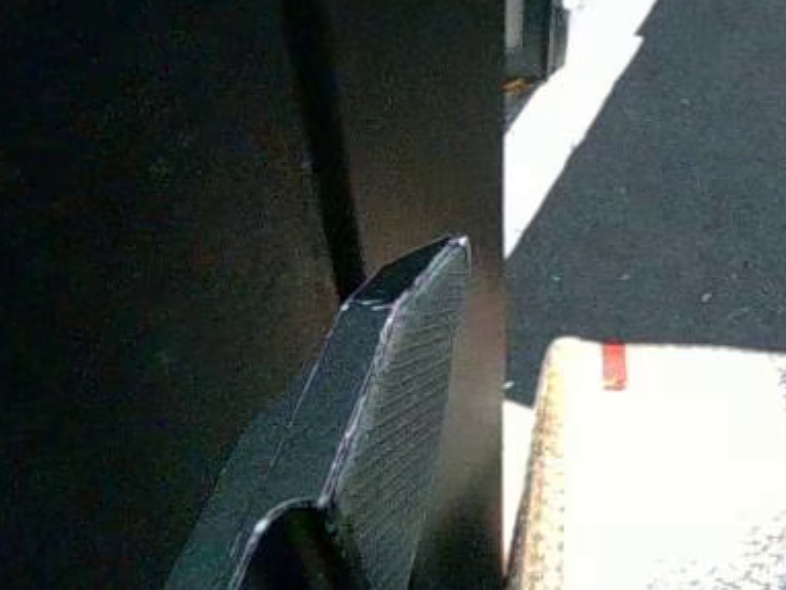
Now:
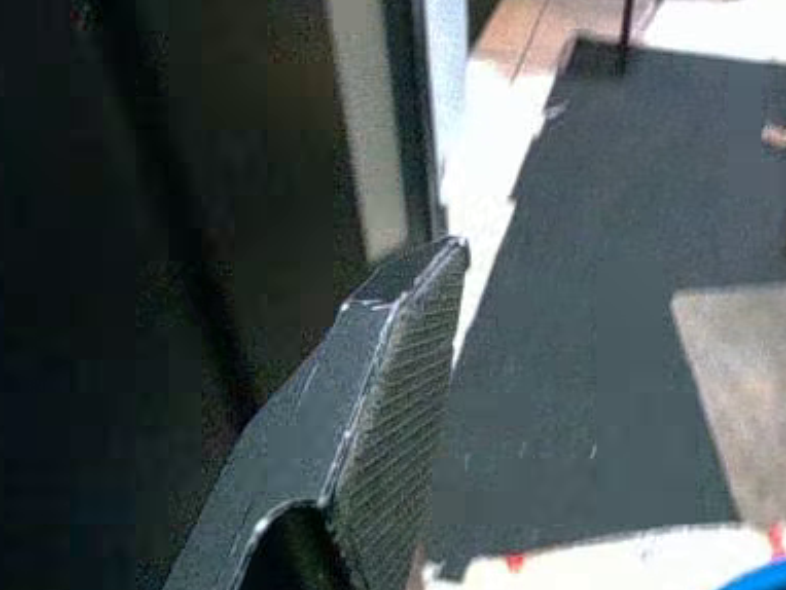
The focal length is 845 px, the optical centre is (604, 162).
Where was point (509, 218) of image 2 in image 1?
[634, 52]
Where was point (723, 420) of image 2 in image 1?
out of view
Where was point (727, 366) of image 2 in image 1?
out of view
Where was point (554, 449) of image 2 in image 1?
[660, 285]
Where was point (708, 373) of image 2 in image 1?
out of view
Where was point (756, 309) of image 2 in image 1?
out of view
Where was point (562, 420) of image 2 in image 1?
[673, 258]
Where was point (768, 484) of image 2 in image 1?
out of view
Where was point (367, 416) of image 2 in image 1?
on the gripper
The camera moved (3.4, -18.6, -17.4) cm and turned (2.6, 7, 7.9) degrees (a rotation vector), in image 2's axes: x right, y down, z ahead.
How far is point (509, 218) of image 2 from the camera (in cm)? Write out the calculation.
In image 1: (634, 52)
Lens distortion: small
With the camera's turn undone = (634, 52) rotated by (-2.6, -7, -7.9) degrees = (518, 94)
Disparity in y = 94 − 218 = -124 px
Pixels from centre = 94 − 162 = -68 px
Depth = (focal length × move down − pixels from centre × move ahead) / disparity = (845 × (-18.6) − (-68) × (-17.4)) / (-124) = (-15717 − 1183.2) / (-124) = -16900.2 / (-124) = 136.3 cm
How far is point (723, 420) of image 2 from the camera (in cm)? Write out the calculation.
In image 1: out of view, so can't triangulate
Depth by eye ≈ 106.5 cm
